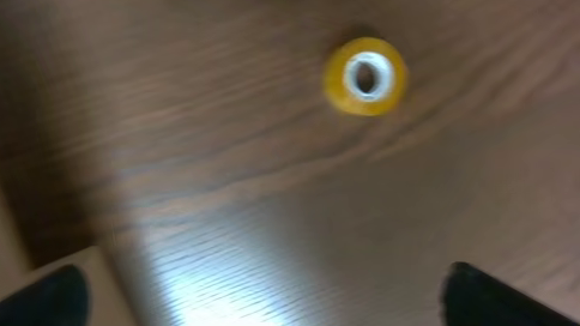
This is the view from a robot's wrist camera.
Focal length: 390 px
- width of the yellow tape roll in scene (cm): 6.0
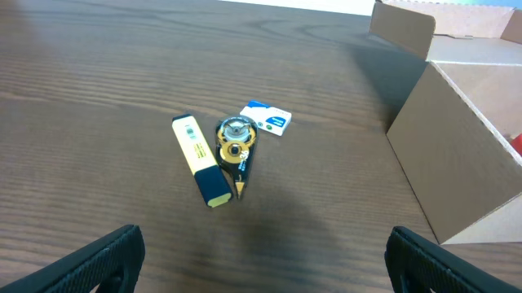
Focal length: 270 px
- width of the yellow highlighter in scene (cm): 2.4
